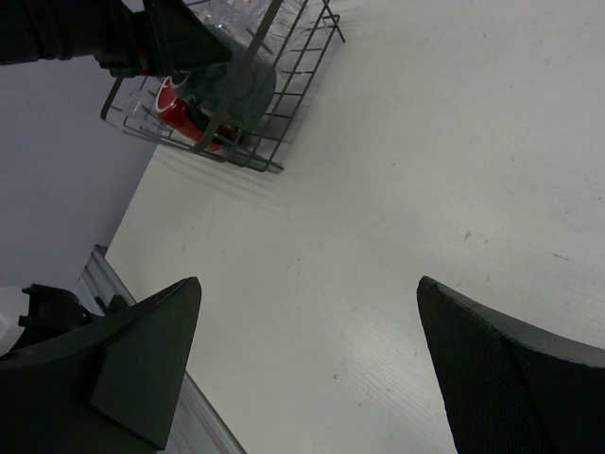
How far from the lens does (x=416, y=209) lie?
319mm

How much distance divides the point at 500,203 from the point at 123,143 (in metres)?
0.695

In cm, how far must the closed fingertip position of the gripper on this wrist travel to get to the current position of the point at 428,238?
18.3

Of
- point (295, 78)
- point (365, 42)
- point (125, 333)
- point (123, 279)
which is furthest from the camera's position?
point (123, 279)

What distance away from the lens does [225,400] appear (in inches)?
15.56

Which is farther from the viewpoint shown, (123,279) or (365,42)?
(123,279)

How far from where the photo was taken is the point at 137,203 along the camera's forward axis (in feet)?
2.308

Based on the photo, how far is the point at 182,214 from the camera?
57.7 centimetres

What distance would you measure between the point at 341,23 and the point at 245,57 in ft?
0.588

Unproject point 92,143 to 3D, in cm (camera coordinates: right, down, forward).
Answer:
(-40.8, -16.8, 68.9)

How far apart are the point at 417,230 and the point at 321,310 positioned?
0.115 m

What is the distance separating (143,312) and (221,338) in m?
0.347

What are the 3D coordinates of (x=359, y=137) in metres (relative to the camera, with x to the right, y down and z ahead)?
(0.052, -0.099, 0.387)

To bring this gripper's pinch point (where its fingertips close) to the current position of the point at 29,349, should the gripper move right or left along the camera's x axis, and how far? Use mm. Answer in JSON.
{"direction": "left", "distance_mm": 55}

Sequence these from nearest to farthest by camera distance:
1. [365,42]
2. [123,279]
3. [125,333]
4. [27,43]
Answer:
1. [125,333]
2. [27,43]
3. [365,42]
4. [123,279]

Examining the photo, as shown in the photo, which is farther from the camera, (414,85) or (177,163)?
(177,163)

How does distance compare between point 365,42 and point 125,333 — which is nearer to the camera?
point 125,333

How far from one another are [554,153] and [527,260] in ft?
0.262

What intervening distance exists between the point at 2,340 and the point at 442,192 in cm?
48.6

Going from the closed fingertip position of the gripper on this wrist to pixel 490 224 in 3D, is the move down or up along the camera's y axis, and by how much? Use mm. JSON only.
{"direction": "up", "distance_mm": 24}

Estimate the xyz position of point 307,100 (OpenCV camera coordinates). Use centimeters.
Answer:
(-0.3, -16.5, 46.3)

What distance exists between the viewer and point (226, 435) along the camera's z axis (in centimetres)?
37.6

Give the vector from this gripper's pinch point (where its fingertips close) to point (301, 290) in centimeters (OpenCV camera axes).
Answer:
(-0.8, 4.0, 22.5)

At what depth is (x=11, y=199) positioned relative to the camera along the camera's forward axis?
25.11 inches

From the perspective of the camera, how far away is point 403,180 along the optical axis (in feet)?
1.103

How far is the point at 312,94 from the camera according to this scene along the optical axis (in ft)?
1.508

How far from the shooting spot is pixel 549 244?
246mm
